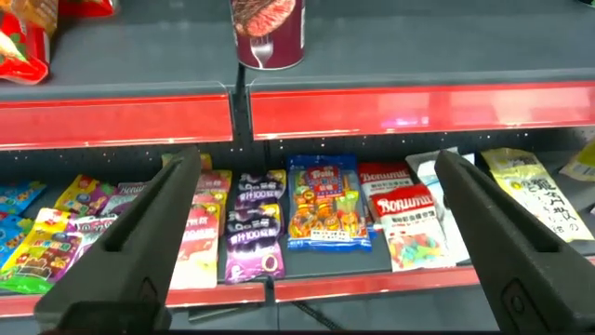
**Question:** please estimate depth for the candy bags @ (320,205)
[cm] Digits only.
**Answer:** 63.1

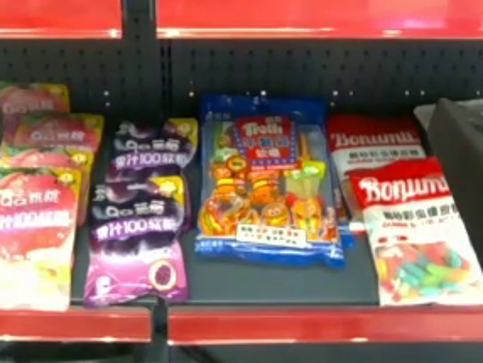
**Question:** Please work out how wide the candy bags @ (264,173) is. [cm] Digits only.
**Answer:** 15.4

